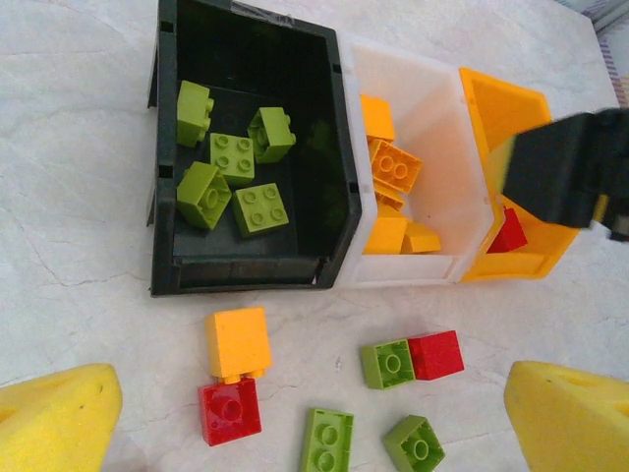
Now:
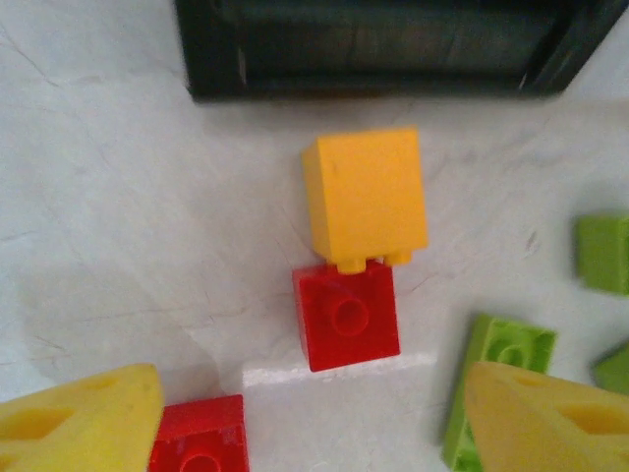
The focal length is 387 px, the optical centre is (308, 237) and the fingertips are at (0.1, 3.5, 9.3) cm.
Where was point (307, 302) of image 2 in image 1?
[207, 402]
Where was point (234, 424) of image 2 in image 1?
out of view
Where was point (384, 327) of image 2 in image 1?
[252, 416]
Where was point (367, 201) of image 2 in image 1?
[239, 343]
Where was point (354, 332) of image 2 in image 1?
[235, 420]
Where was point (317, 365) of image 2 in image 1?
[213, 441]
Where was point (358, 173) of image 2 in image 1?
[234, 329]
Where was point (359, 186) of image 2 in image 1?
[235, 335]
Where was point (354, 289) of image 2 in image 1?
[234, 394]
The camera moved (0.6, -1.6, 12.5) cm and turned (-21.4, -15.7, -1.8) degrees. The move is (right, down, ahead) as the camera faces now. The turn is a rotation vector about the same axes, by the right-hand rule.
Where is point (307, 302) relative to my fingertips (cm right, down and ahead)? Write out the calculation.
Same point in image 1: (207, 402)
Lens distortion: small
Without the rotation = (207, 402) rotated by (21.4, 15.7, 1.8) degrees = (317, 244)
Disparity in y = 244 − 302 = -58 px
Pixels from centre = 244 − 237 = 7 px
Depth = (focal length × move down − pixels from centre × move ahead) ÷ disparity = (387 × (-1.6) − 7 × 12.5) ÷ (-58) = (-619.2 − 87.5) ÷ (-58) = -706.7 ÷ (-58) = 12.2 cm
Right of the camera = (x − centre x) × depth ÷ focal length = (307 − 308) × 12.2 ÷ 387 = 0.0 cm
Down from the camera = (y − centre y) × depth ÷ focal length = (302 − 237) × 12.2 ÷ 387 = 2.0 cm
From the fingertips = (right, down, depth) − fingertips = (0.0, 2.0, 12.2) − (0.1, 3.5, 9.3) = (-0.1, -1.5, 2.9) cm
Between the fingers? no
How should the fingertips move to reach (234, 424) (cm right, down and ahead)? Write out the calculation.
Same point in image 1: out of view, so can't triangulate
Estimated depth ≈ 12.4 cm
Right of the camera = (x − centre x) × depth ÷ focal length = (234 − 308) × 12.4 ÷ 387 = -2.4 cm
Down from the camera = (y − centre y) × depth ÷ focal length = (424 − 237) × 12.4 ÷ 387 = 6.0 cm
From the fingertips = (right, down, depth) − fingertips = (-2.4, 6.0, 12.4) − (0.1, 3.5, 9.3) = (-2.5, 2.5, 3.1) cm
Between the fingers? no
